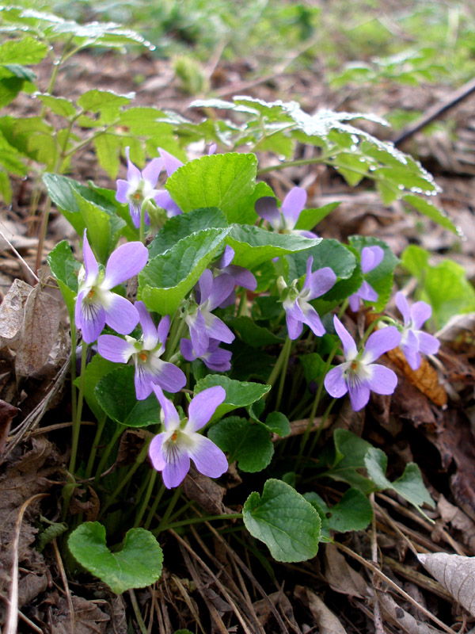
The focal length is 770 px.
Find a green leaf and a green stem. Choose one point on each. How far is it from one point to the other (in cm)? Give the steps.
Green leaf: at (119, 563), depth ≈ 17.3 cm
Green stem: at (78, 411), depth ≈ 19.5 cm
Offset in the image plane ≈ 3.4 cm
Depth offset = 19.5 − 17.3 = 2.2 cm
Distance = √(offset in the image plane² + depth offset²) = √(3.4² + 2.2²) = 4.0 cm
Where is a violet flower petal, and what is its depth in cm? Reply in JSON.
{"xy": [203, 407], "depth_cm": 17.1}
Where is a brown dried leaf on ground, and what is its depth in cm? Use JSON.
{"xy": [37, 331], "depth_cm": 20.4}
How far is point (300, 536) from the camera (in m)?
0.19
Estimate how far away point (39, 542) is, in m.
0.19
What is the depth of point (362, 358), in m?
0.21
